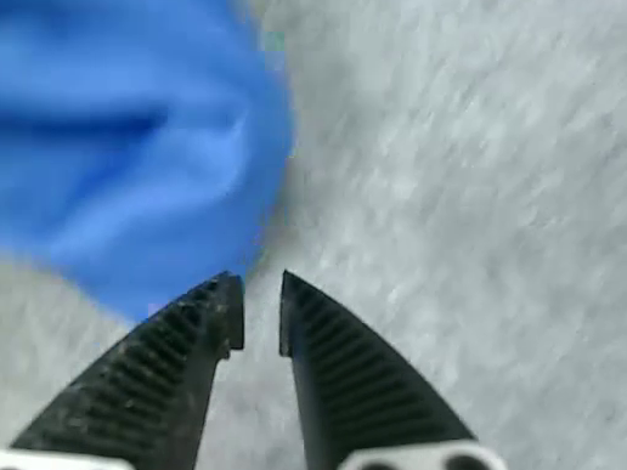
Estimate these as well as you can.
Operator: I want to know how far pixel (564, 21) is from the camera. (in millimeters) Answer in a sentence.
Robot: The estimated depth of pixel (564, 21) from the camera is 209 millimeters.
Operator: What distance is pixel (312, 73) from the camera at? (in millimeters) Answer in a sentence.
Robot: Along the camera's viewing axis, pixel (312, 73) is 207 millimeters out.
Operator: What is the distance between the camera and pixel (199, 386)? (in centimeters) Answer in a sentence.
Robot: Pixel (199, 386) appears at a camera distance of 10.5 centimeters.
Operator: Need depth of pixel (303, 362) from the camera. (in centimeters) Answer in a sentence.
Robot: The distance between the lens and pixel (303, 362) is 10.8 centimeters.
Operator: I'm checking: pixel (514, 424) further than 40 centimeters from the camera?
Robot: No.
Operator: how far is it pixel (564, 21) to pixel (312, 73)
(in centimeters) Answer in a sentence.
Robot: A straight line from pixel (564, 21) to pixel (312, 73) would be 9.4 centimeters long.
